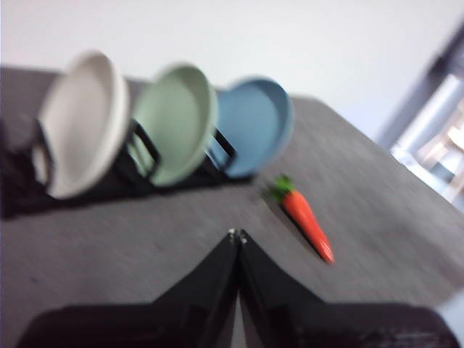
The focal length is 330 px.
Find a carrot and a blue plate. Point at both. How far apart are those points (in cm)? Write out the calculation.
Carrot: pixel (292, 201), depth: about 59.2 cm
Blue plate: pixel (255, 122), depth: about 62.3 cm
Offset in the image plane: about 16.0 cm
Depth offset = 62.3 - 59.2 = 3.1 cm
Total distance = sqrt(offset in the image plane^2 + depth offset^2) = sqrt(16.0^2 + 3.1^2) = 16.3 cm
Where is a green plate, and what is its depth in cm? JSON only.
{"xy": [176, 109], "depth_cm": 54.2}
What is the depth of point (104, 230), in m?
0.444
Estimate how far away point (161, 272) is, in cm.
42.5
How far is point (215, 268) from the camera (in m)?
0.097
